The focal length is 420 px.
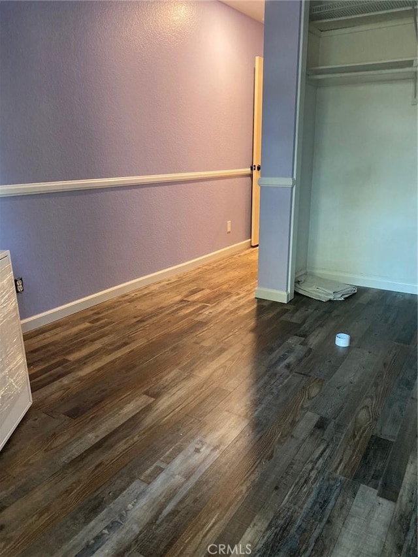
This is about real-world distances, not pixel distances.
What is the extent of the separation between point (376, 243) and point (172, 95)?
2188mm

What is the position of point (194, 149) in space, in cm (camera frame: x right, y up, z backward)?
(-14, 125, -411)

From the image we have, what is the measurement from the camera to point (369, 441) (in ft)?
5.77

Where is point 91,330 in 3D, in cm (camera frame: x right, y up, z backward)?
(-80, -35, -288)

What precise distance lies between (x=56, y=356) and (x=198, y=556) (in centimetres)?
157

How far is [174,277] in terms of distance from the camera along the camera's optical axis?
4.09 m

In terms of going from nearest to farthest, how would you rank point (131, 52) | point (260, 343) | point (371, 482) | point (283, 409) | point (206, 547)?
point (206, 547), point (371, 482), point (283, 409), point (260, 343), point (131, 52)

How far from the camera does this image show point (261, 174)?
10.7ft

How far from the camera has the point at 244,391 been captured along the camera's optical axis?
6.93ft

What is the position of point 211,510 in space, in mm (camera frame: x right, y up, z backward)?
(10, -774, -1413)

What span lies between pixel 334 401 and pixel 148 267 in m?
2.23

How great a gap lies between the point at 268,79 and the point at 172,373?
2.19 m

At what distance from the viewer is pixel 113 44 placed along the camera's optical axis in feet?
10.2

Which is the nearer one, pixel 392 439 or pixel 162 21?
pixel 392 439

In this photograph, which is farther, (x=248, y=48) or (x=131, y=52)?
(x=248, y=48)

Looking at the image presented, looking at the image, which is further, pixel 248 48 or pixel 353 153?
pixel 248 48

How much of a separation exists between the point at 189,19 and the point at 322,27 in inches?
46.6

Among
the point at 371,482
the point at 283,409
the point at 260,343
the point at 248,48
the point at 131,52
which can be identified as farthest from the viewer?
the point at 248,48

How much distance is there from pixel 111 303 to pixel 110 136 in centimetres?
129

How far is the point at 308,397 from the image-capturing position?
81.4 inches

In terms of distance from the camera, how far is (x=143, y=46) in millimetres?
3357

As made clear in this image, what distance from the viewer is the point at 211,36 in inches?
159

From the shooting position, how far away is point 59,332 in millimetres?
2848
